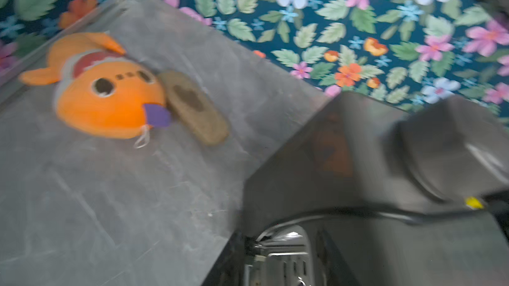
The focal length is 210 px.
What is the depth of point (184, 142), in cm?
37.2
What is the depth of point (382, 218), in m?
0.14
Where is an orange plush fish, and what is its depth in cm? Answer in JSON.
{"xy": [108, 94], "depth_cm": 25.8}
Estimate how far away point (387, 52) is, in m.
0.56
